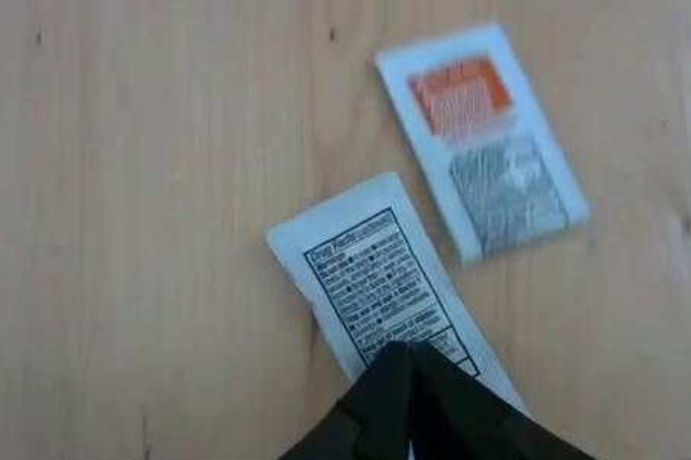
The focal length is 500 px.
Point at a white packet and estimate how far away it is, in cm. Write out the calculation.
Position in the image: (489, 154)
Edges: (439, 37), (527, 241)
Apparent span = √((527 - 439)² + (241 - 37)²) = 222 px
Actual span ≈ 5.0 cm
Depth = focal length × actual span / apparent span = 500 × 5.0 / 222 = 11.3 cm
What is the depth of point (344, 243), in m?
0.11
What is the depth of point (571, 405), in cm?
10.9
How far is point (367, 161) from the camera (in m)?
0.11
